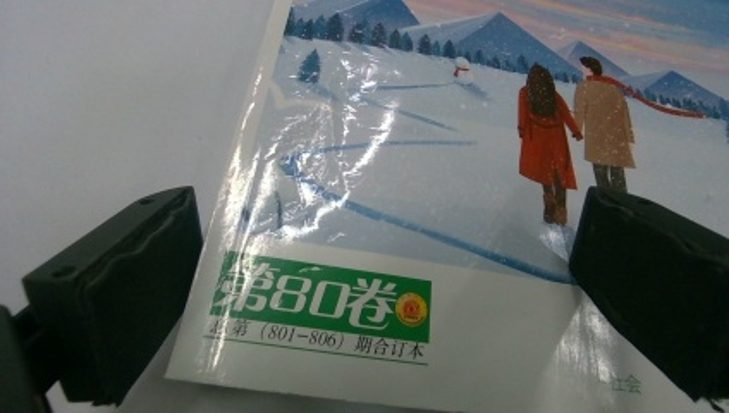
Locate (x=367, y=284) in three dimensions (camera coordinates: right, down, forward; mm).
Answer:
(1, 18, 87)

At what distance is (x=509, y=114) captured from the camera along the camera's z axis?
11.2cm

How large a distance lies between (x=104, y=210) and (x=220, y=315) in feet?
0.16

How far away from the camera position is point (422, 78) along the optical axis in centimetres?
11.3

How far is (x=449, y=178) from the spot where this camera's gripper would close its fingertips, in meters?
0.02

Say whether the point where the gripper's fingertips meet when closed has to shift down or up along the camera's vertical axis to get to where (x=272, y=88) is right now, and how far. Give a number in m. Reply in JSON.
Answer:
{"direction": "up", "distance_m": 0.034}

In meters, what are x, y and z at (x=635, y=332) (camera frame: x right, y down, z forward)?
(0.053, 0.025, 0.072)

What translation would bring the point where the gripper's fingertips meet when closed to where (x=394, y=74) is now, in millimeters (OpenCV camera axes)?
(-1, -41, 0)

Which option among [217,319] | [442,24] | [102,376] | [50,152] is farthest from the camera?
[442,24]

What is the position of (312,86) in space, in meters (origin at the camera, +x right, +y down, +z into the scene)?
(-0.015, -0.034, 0.104)

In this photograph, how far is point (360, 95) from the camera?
0.11 meters

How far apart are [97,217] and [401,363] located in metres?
0.09

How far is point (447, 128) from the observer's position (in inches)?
4.14

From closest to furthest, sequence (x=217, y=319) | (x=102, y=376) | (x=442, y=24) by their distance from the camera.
(x=102, y=376), (x=217, y=319), (x=442, y=24)

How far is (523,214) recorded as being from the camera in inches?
3.91

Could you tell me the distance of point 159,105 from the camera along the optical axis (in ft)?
0.37

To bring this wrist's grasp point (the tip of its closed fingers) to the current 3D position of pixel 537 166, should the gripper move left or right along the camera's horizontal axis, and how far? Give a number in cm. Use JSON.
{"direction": "right", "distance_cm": 3.9}

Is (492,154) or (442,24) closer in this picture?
(492,154)

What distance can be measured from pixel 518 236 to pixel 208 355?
0.259 ft

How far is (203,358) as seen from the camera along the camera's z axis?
0.252ft

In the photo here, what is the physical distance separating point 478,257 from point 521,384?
0.101 feet

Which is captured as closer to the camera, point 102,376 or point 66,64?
point 102,376

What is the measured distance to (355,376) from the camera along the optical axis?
8.0 cm

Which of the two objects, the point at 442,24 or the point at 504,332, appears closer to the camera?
the point at 504,332

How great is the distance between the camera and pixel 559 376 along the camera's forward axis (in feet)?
0.29

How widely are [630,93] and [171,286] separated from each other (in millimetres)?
144
